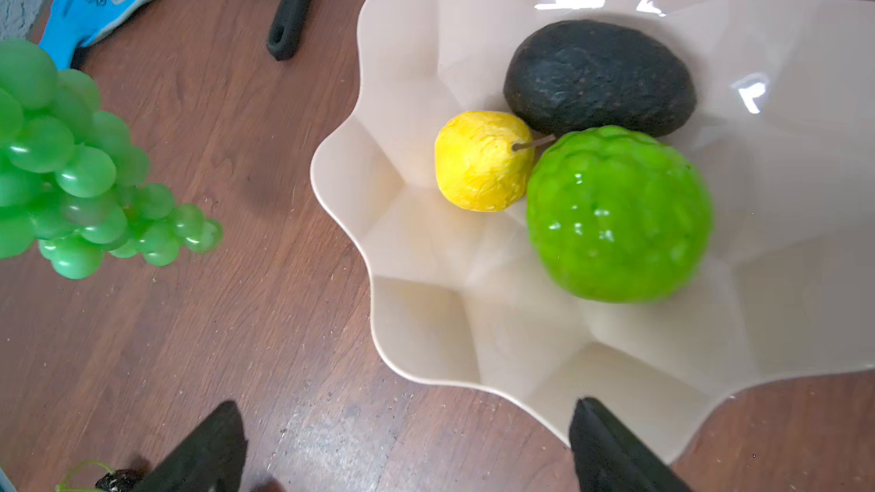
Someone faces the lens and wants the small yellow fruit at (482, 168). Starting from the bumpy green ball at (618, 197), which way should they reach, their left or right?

Right.

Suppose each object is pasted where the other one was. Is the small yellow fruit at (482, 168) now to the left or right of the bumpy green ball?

Right.

